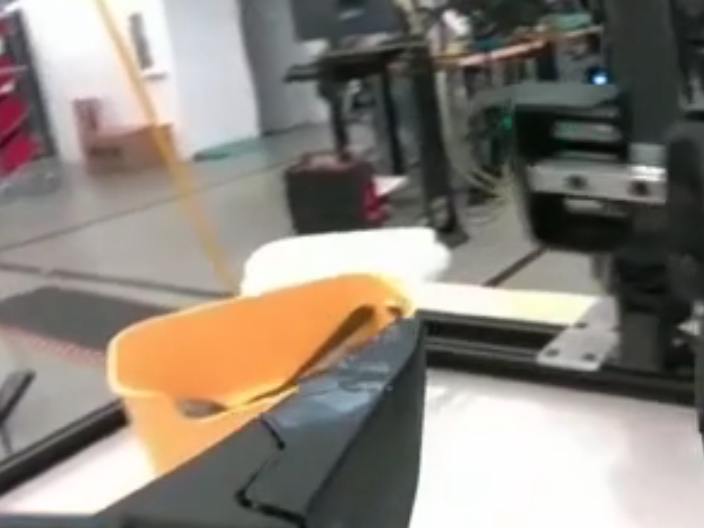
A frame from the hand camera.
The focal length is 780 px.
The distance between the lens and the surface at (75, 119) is 612cm.
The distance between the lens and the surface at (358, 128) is 440cm.
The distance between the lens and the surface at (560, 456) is 49cm.
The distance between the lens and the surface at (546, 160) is 23cm.
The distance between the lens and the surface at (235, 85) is 596cm.
